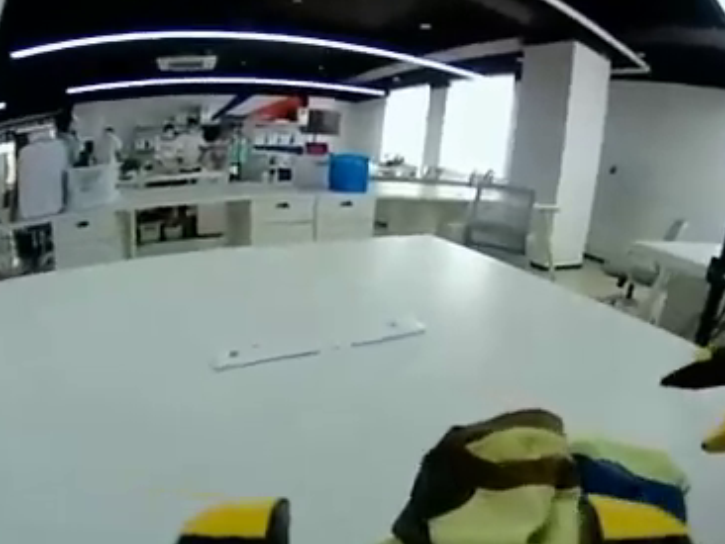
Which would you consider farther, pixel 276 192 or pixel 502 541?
pixel 276 192

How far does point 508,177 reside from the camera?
482.8cm

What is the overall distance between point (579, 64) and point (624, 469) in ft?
16.230

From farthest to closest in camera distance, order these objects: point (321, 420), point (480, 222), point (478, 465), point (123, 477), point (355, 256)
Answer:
point (480, 222)
point (355, 256)
point (321, 420)
point (123, 477)
point (478, 465)

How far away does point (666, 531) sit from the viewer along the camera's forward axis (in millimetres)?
63

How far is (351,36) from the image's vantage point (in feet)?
16.856

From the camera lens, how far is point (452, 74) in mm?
6087

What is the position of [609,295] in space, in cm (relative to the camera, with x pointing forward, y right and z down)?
(333.4, 223.2, 16.8)

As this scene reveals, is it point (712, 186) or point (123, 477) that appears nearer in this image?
point (123, 477)

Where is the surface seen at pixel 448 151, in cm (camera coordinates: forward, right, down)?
(635.9, 130.8, -194.3)

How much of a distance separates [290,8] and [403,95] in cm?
279.8

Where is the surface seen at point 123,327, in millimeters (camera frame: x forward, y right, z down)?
(554, -364, 70)

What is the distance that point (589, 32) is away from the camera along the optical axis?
3.638 m

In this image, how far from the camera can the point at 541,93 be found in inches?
168.19

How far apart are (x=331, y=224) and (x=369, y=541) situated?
2.430 metres

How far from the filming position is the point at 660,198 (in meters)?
4.146

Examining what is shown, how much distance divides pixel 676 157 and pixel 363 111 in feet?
15.384

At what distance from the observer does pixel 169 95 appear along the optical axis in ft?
20.090

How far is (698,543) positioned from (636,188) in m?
5.475

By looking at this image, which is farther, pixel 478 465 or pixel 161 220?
pixel 161 220

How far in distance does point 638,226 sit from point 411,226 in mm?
3163

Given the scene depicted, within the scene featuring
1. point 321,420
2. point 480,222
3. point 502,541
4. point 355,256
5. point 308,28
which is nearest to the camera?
point 502,541

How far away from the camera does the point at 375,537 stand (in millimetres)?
244
